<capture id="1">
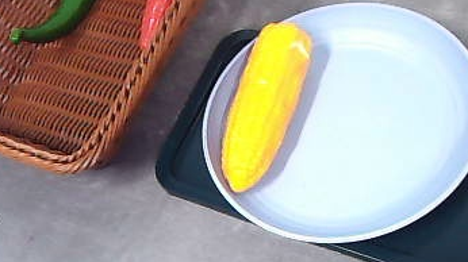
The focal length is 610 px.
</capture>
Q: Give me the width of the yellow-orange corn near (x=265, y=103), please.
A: The yellow-orange corn near (x=265, y=103) measures 4.5 centimeters across.
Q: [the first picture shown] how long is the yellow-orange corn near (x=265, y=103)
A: Measured along its longest side, the yellow-orange corn near (x=265, y=103) is about 13.4 centimeters.
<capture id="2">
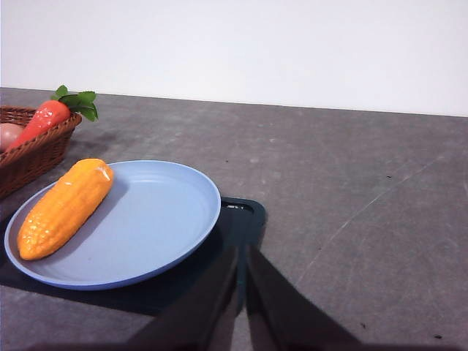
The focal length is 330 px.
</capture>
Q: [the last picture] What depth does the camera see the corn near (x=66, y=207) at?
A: The depth at the corn near (x=66, y=207) is 30.8 centimeters.
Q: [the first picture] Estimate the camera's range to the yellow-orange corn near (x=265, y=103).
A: The z-distance from the camera to the yellow-orange corn near (x=265, y=103) is 43.6 centimeters.
